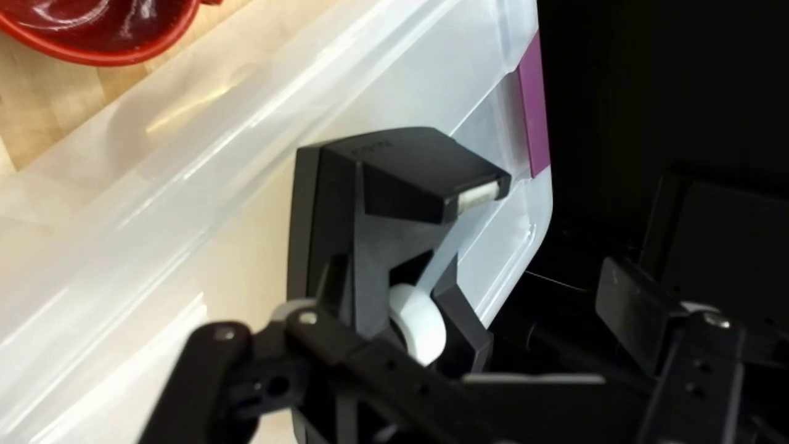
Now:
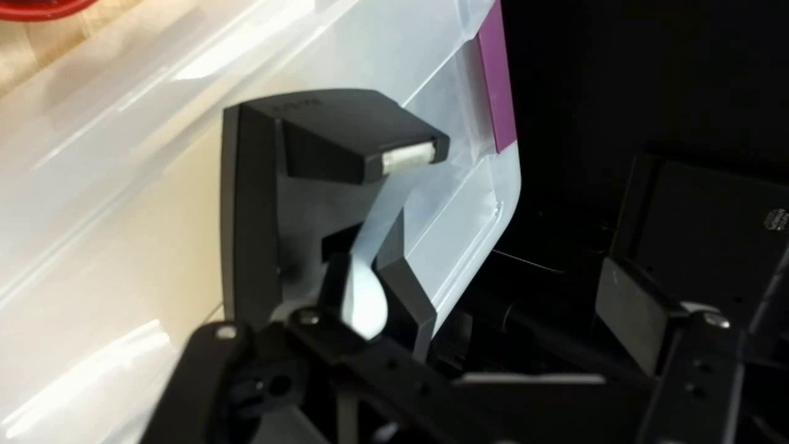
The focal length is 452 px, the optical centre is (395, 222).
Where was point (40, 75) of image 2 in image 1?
[107, 108]
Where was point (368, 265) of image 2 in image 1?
[428, 293]
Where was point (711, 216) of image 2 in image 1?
[740, 236]
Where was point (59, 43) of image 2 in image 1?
[125, 79]
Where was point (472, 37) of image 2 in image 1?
[513, 69]
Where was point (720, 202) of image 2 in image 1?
[751, 222]
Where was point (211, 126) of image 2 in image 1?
[284, 165]
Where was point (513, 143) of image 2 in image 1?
[546, 167]
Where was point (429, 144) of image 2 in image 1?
[494, 183]
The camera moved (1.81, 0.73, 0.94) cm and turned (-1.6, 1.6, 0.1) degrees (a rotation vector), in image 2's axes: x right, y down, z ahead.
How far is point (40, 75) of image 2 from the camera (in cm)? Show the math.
In image 1: (107, 108)
Lens distortion: small
With the camera's turn undone = (107, 108) rotated by (1.6, -1.6, -0.1) degrees = (86, 93)
Parallax in x = 86 - 40 = 46 px
Pixels from centre = 86 - 395 = -309 px
Depth = (focal length * move right - pixels from centre * move ahead) / parallax = (452 * 1.81 - (-309) * 0.94) / 46 = (818.12 - (-290.46)) / 46 = 1108.58 / 46 = 24.1 cm
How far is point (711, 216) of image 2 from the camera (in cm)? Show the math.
In image 1: (740, 236)
Lens distortion: small
With the camera's turn undone = (740, 236) rotated by (1.6, -1.6, -0.1) degrees = (720, 223)
Parallax in x = 720 - 711 = 9 px, too small to triangulate
Estimated depth ≈ 51.8 cm
